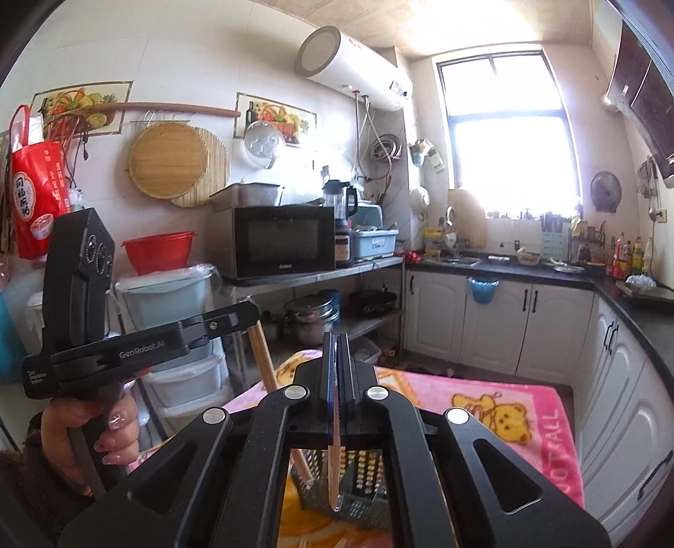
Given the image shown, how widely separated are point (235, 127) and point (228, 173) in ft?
0.912

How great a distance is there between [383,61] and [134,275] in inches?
75.57

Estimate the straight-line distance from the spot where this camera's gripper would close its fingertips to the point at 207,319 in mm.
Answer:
87

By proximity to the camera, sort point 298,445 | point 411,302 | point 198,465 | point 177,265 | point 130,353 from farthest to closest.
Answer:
point 411,302, point 177,265, point 130,353, point 298,445, point 198,465

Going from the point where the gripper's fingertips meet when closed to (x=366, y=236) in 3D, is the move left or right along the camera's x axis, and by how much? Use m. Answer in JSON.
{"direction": "right", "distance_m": 0.180}

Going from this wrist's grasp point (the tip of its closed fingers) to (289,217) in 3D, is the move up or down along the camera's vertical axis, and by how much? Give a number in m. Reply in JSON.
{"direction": "up", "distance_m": 0.258}

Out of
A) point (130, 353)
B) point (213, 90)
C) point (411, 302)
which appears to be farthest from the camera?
point (411, 302)

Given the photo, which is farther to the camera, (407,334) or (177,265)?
(407,334)

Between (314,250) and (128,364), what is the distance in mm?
915

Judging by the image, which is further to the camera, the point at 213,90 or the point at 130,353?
the point at 213,90

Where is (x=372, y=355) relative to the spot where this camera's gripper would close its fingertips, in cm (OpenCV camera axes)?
(21.2, 40.6, 127.7)

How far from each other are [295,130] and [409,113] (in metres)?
1.060

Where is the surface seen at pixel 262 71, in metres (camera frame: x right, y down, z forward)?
(-0.432, -1.232, 1.137)

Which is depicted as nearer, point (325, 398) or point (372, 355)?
point (325, 398)

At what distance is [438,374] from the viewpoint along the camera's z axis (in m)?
1.545

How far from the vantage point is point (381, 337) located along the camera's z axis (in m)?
1.754

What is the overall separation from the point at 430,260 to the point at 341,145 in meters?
1.014

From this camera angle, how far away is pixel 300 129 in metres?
1.410

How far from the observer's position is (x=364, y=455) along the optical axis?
11.62 inches

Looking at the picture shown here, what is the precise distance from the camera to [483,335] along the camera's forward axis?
136.4 centimetres

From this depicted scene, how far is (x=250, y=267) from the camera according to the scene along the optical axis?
0.896 metres

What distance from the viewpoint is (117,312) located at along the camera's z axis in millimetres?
633

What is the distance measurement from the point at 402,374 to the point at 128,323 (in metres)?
0.883

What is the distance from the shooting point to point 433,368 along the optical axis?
1608 mm

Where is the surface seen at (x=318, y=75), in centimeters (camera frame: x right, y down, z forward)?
(-9.6, -122.4, 121.6)

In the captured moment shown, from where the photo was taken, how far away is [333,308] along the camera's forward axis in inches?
50.18

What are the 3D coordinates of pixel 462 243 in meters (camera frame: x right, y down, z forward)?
(1.004, -0.265, 1.847)
